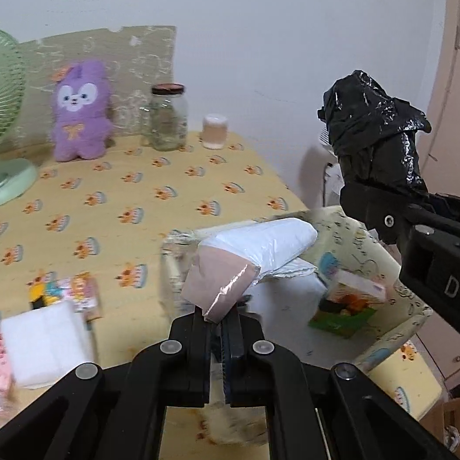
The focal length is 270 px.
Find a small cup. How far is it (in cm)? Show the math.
Location: (214, 131)
Edge pixels: (212, 149), (216, 116)
Size in the image = √((216 − 212)² + (149 − 116)²) = 33 px
Physical size ≈ 7.5 cm
Depth = focal length × physical size ÷ size in the image = 270 × 7.5 ÷ 33 = 61.4 cm
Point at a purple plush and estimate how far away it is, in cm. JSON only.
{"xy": [80, 111], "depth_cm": 46.8}
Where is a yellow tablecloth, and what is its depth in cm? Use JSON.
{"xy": [104, 225], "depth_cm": 36.7}
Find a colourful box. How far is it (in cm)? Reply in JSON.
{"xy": [345, 304], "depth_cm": 21.7}
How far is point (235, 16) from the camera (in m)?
0.51
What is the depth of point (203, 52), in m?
0.55
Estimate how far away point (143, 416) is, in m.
0.05
